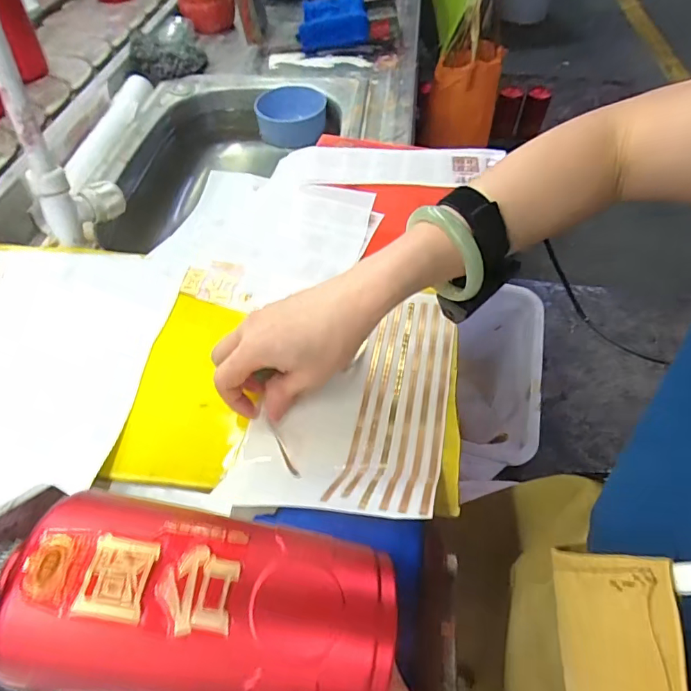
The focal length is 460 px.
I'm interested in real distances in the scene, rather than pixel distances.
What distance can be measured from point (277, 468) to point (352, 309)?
0.445 ft

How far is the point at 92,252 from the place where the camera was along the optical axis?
507mm

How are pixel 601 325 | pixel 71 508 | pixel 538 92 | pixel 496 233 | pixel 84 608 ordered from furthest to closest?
1. pixel 538 92
2. pixel 601 325
3. pixel 496 233
4. pixel 71 508
5. pixel 84 608

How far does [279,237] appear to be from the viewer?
511mm

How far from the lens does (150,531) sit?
21.6 centimetres

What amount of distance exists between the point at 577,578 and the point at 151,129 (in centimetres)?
79.6

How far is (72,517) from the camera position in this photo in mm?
216

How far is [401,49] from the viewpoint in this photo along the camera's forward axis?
858 millimetres

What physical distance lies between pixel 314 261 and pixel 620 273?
1.22 meters

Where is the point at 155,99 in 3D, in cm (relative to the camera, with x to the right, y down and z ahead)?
(-31.0, -40.0, 75.6)

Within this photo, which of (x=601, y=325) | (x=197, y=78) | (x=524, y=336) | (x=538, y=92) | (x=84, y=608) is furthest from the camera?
(x=538, y=92)

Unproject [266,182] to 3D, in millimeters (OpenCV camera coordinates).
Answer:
(-100, -205, 584)

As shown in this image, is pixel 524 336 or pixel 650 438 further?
pixel 524 336

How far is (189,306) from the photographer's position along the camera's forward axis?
462mm

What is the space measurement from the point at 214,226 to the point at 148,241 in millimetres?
274

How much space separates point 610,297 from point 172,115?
47.30 inches

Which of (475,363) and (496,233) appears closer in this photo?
(496,233)

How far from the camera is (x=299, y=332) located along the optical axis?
325 mm

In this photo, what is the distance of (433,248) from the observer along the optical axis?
31.6 centimetres

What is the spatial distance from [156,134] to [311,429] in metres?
0.60

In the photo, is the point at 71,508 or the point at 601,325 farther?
the point at 601,325

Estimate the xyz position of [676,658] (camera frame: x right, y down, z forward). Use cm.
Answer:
(10.3, 9.7, 14.4)

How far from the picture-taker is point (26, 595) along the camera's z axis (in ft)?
0.62
